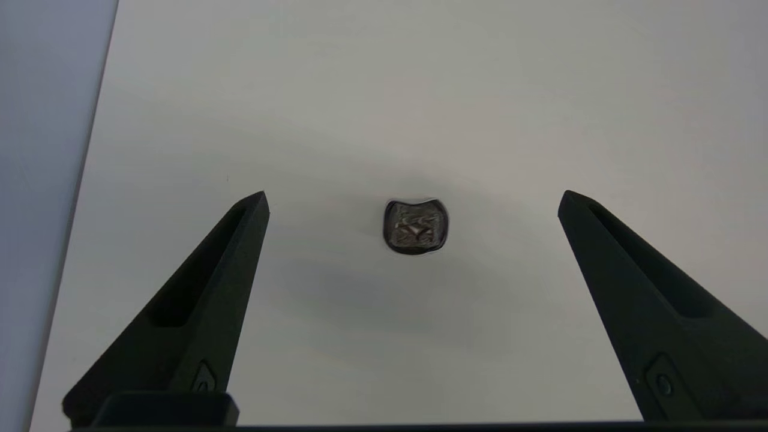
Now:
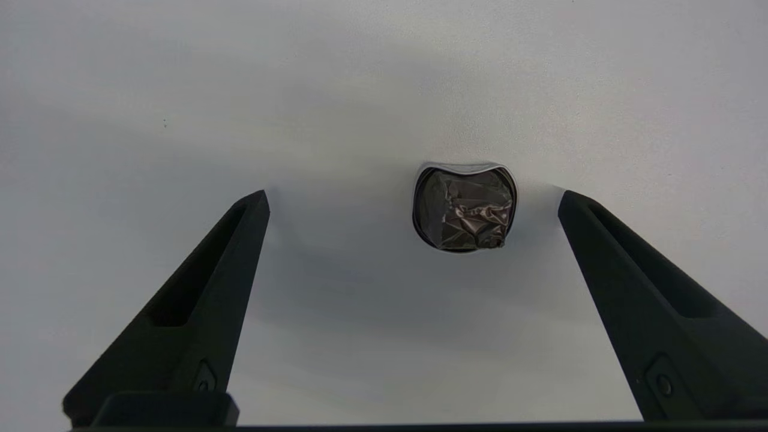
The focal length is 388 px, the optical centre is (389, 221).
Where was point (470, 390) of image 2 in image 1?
[430, 361]
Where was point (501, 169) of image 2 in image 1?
[436, 200]
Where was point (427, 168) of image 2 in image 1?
[390, 201]
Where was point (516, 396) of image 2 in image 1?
[463, 364]
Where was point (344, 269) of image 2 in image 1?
[340, 271]
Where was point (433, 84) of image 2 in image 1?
[393, 152]
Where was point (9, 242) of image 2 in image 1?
[116, 259]
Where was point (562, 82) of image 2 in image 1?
[470, 149]
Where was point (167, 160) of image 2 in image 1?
[227, 202]
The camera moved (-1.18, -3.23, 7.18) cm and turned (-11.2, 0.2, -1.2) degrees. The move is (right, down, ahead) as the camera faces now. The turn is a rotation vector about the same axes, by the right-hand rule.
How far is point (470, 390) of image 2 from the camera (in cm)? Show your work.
In image 1: (430, 361)
Lens distortion: small
With the camera's turn undone = (430, 361) rotated by (11.2, -0.2, 1.2) degrees = (425, 281)
Shift in y = 281 - 390 = -109 px
Pixels from centre = 281 - 221 = 60 px
Depth = (focal length * move down - pixels from centre * move ahead) / shift = (388 * (-3.23) - 60 * 7.18) / (-109) = (-1253.24 - 430.8) / (-109) = -1684.04 / (-109) = 15.4 cm
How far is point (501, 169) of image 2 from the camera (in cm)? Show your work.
In image 1: (436, 200)
Lens distortion: small
With the camera's turn undone = (436, 200) rotated by (11.2, -0.2, 1.2) degrees = (437, 123)
Shift in x = 437 - 501 = -64 px
Pixels from centre = 437 - 389 = 48 px
Depth = (focal length * move right - pixels from centre * move ahead) / shift = (388 * (-1.18) - 48 * 7.18) / (-64) = (-457.84 - 344.64) / (-64) = -802.48 / (-64) = 12.5 cm
